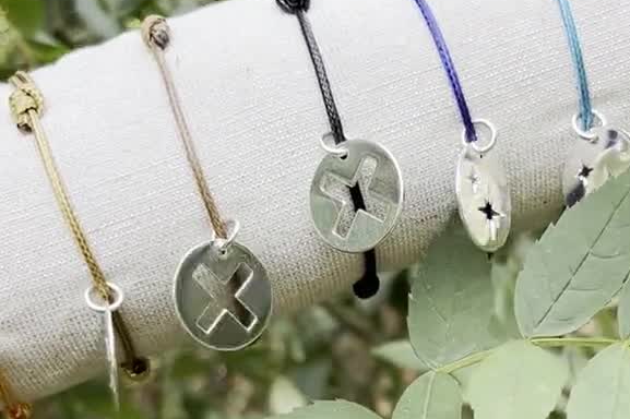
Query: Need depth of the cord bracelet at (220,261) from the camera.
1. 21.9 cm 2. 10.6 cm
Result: 1. 21.9 cm
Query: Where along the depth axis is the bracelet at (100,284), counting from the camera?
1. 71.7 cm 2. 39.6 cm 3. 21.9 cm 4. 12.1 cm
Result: 3. 21.9 cm
